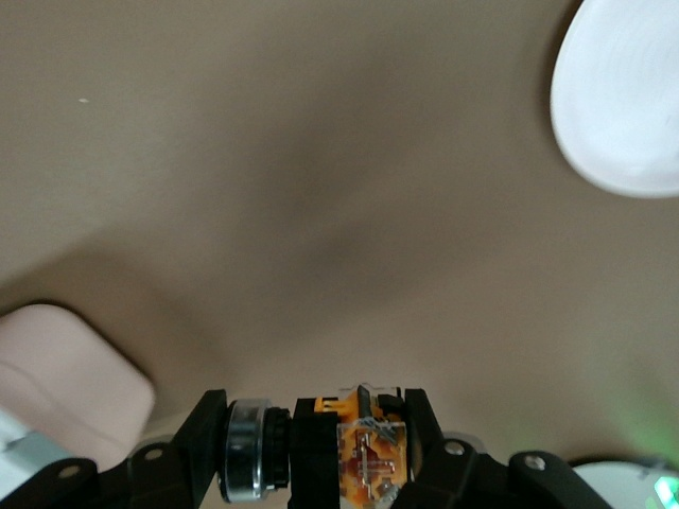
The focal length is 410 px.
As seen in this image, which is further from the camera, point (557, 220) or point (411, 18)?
point (557, 220)

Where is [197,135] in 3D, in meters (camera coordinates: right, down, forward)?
(-0.119, -0.100, 0.336)

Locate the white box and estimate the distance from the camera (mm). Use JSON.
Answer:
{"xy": [627, 95], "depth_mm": 291}

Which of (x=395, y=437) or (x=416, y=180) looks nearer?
(x=395, y=437)

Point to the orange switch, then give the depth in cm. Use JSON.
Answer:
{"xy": [357, 451], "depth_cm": 14.2}

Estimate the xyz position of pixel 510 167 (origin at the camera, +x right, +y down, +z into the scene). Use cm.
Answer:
(13.7, -7.2, 33.1)

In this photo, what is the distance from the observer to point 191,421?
0.426 feet

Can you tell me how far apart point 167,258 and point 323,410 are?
31.5 cm

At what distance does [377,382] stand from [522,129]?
320mm

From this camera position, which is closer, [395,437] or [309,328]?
[395,437]

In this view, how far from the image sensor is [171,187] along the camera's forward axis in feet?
1.198

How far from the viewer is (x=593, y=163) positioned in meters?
0.314

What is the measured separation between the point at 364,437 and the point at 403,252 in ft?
0.842

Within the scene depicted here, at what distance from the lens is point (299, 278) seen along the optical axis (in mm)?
411

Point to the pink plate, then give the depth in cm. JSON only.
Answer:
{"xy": [64, 386], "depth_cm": 40.6}

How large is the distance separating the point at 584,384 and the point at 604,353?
0.170ft

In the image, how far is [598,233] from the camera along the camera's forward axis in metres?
0.357

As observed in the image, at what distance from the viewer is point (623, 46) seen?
274 mm

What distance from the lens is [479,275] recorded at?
0.392 meters

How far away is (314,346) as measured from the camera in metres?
0.465
